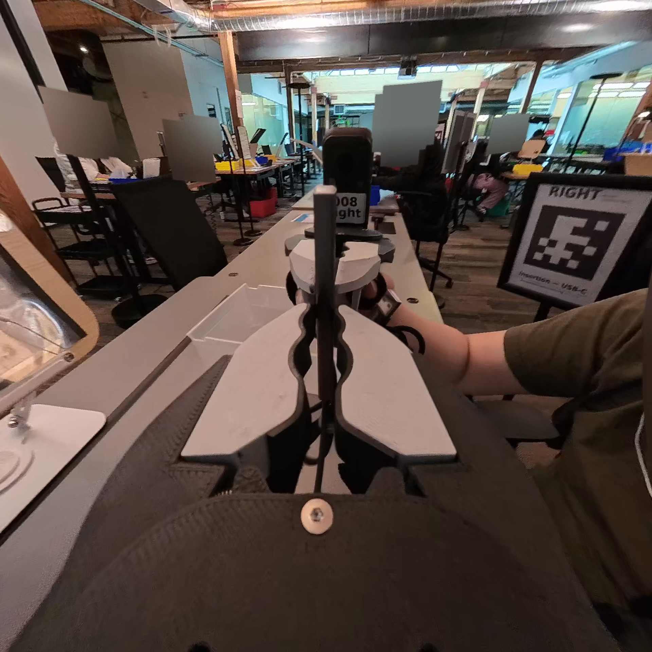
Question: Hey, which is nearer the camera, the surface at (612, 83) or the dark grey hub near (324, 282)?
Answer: The dark grey hub near (324, 282)

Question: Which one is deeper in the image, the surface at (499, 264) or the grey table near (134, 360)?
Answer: The surface at (499, 264)

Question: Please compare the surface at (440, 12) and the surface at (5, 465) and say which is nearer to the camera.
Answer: The surface at (5, 465)

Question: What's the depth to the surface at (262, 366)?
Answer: 0.1 m

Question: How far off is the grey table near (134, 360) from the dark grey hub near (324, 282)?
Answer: 0.6 m

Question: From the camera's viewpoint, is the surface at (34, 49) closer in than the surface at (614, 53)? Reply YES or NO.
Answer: YES

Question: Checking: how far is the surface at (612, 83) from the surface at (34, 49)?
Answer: 8.5 m

